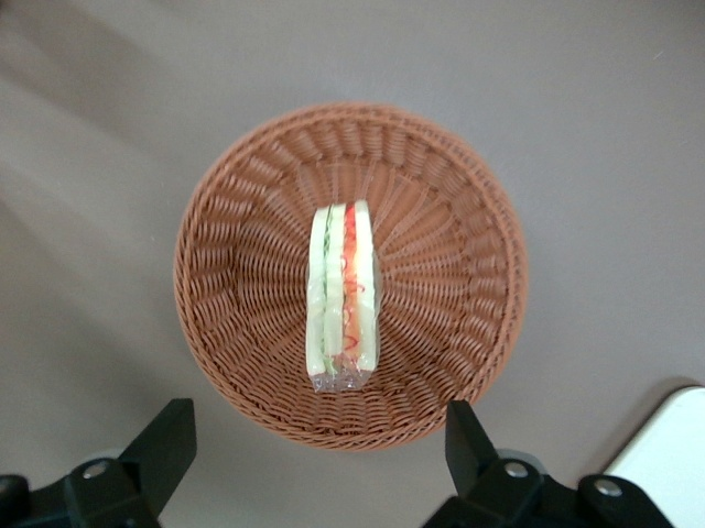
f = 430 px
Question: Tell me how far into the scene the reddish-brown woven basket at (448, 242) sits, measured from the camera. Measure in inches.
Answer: 15.2

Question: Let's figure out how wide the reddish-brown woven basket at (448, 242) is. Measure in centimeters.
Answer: 29.1

